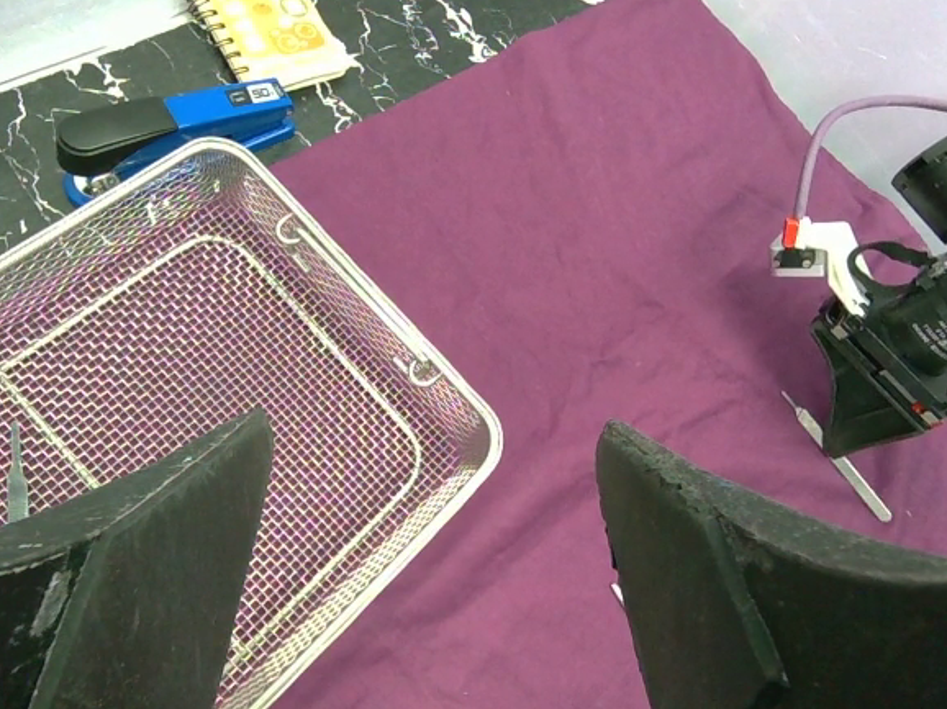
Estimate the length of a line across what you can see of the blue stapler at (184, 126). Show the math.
Physical span ~ 14.6 cm
Endpoints: (60, 165), (287, 95)
Apparent span = sqrt((287 - 60)**2 + (165 - 95)**2) = 238 px
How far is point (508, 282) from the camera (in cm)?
46.4
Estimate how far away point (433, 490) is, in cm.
40.0
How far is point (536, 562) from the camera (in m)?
0.411
